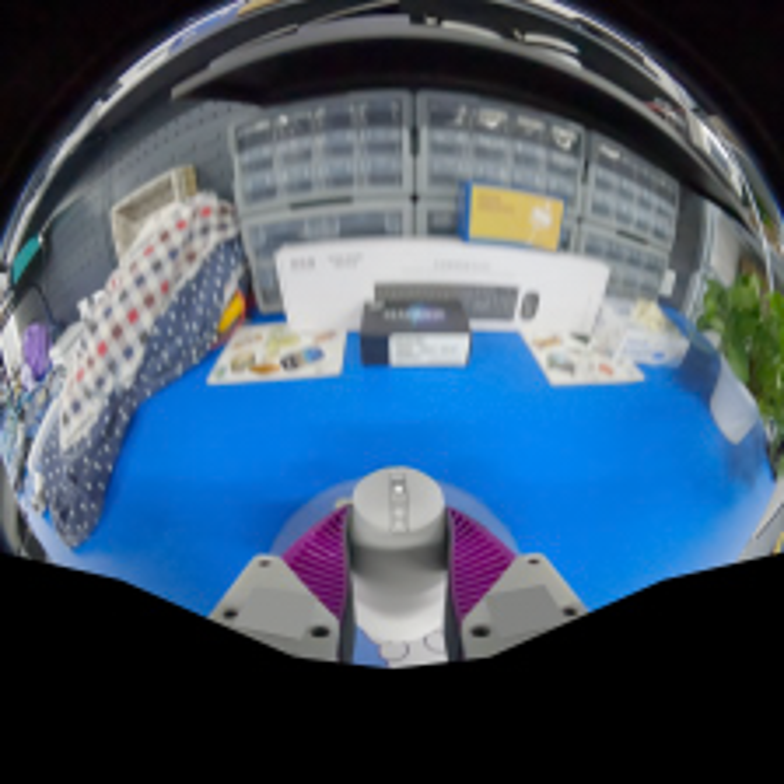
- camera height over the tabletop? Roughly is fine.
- 255 mm.
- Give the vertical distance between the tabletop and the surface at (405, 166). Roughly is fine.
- 249 mm.
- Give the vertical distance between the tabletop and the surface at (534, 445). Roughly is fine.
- 0 mm.
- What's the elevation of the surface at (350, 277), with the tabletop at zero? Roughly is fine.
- 92 mm.
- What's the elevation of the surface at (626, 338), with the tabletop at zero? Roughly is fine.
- 47 mm.
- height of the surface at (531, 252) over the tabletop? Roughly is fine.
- 139 mm.
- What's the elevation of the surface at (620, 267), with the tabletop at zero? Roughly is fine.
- 123 mm.
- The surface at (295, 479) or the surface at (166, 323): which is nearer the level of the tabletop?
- The surface at (295, 479).
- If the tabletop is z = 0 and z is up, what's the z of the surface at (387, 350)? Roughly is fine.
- 27 mm.
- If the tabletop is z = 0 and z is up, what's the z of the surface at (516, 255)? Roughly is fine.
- 131 mm.
